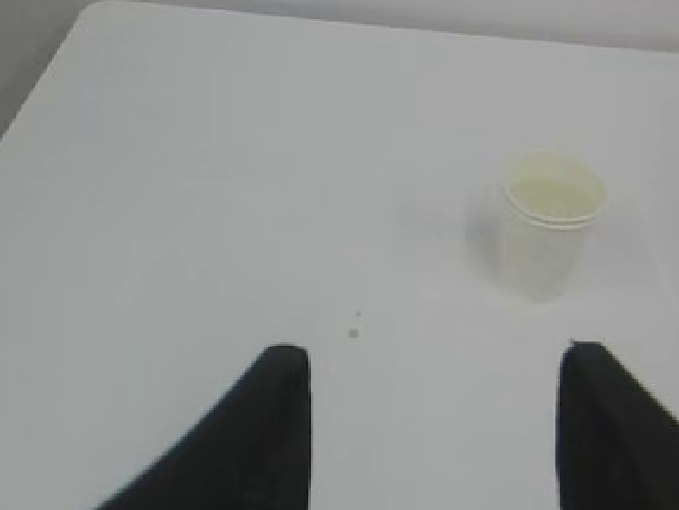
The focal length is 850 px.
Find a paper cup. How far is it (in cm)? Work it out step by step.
Position in the image: (552, 194)
Opposite edges: (507, 288), (570, 157)
Size in pixels = √((570 - 507)² + (288 - 157)²) = 145 px
Actual size ≈ 9.9 cm
Distance = focal length × actual size / size in pixels = 850 × 9.9 / 145 = 58.0 cm
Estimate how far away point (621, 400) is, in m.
0.10
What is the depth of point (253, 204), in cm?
62.7
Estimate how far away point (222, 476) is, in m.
0.08
